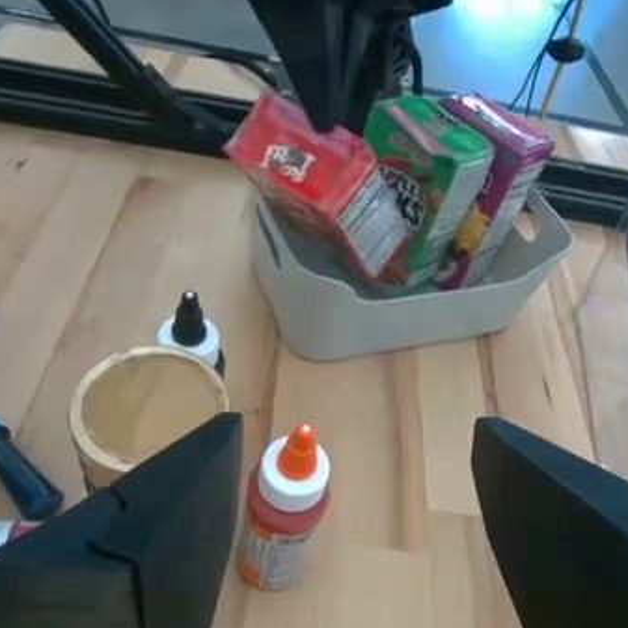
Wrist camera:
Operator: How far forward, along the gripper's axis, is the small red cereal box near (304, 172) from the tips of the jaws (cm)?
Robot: about 22.9 centimeters
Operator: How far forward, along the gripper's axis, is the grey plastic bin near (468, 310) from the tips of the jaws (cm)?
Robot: about 28.6 centimeters
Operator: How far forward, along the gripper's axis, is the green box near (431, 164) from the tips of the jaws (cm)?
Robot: about 27.9 centimeters
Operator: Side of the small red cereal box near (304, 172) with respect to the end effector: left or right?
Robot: left
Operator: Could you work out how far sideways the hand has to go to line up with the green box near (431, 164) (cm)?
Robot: 5.9 centimeters to the right
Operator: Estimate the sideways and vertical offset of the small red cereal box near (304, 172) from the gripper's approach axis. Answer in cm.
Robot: 1.6 centimeters to the left, then 2.3 centimeters up
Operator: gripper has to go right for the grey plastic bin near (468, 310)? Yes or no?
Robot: yes
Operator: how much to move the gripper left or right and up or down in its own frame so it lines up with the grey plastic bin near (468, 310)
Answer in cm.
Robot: 9.2 centimeters to the right, then 7.1 centimeters down
